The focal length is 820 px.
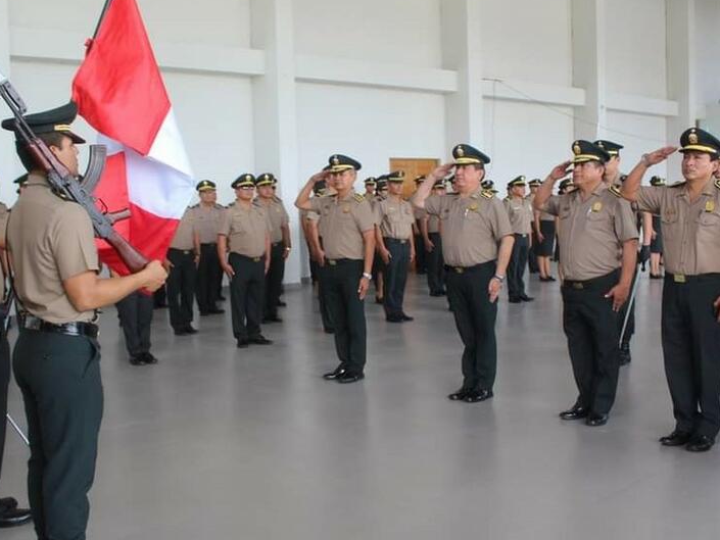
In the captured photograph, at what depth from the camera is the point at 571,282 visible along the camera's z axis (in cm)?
469

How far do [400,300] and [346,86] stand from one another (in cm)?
571

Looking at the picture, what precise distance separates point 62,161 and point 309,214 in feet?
25.1

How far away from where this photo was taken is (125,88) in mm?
3060

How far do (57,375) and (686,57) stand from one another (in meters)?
20.6

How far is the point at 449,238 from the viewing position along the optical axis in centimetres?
531

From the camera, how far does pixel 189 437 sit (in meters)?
4.56

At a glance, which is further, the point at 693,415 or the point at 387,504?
the point at 693,415

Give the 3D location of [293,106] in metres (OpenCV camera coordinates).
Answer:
(-1.01, -2.47, 12.51)

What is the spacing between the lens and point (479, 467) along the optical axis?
393 centimetres

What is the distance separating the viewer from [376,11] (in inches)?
560

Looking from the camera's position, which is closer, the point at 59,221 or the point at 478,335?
the point at 59,221

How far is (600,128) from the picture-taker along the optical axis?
17938mm

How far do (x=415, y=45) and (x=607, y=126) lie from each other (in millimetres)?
5728

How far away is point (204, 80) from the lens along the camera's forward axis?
472 inches

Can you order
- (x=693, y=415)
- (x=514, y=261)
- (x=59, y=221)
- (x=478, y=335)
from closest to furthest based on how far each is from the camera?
(x=59, y=221) → (x=693, y=415) → (x=478, y=335) → (x=514, y=261)

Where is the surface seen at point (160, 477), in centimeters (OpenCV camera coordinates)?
(-96, 99, 387)

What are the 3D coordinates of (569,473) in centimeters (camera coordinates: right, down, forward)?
(97, 94, 382)

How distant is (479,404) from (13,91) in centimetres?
339

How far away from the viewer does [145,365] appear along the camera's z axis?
671cm

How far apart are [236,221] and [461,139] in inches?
325

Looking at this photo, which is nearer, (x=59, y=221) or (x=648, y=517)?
(x=59, y=221)

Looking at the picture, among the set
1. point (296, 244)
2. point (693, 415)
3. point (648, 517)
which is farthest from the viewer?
point (296, 244)
